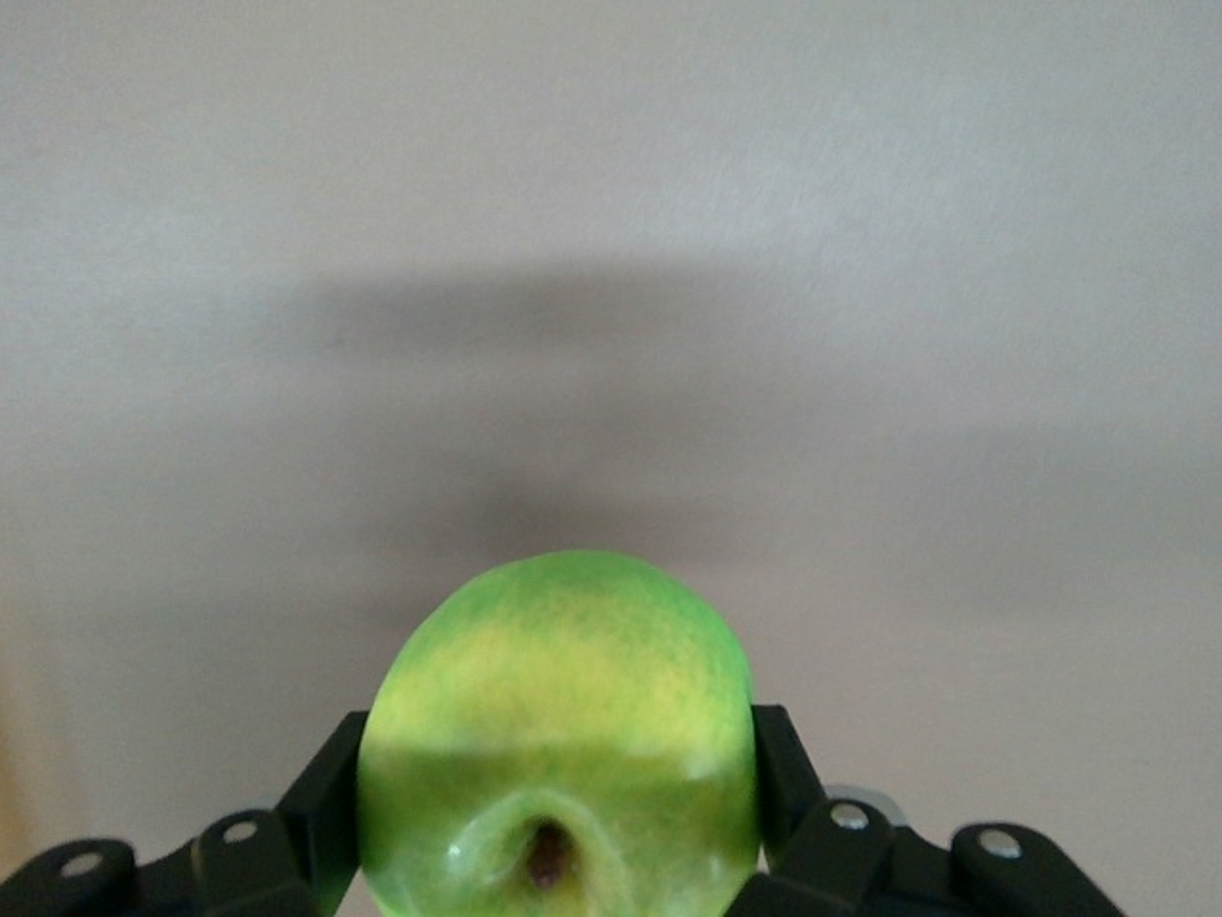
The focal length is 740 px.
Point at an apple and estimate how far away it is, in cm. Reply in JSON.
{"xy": [558, 755], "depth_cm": 12.0}
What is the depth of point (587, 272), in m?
0.288
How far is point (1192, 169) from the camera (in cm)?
25.8
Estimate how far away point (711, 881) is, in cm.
12.3
